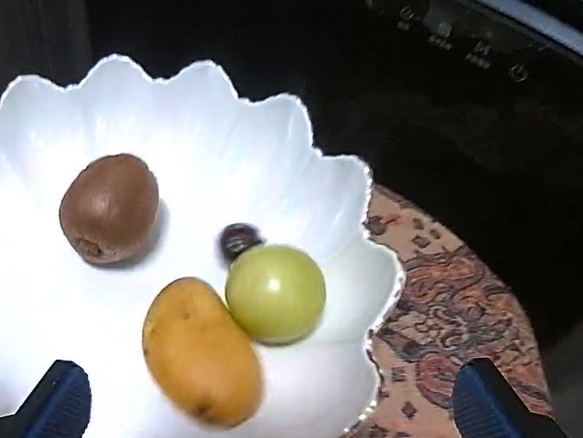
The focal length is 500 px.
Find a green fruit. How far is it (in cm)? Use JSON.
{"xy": [274, 282], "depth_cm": 23.0}
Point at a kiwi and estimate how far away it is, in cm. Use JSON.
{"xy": [112, 198], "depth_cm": 24.9}
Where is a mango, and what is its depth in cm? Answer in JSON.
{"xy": [203, 359], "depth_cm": 21.3}
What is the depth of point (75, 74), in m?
0.59
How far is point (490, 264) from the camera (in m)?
0.39
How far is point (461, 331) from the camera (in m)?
0.28
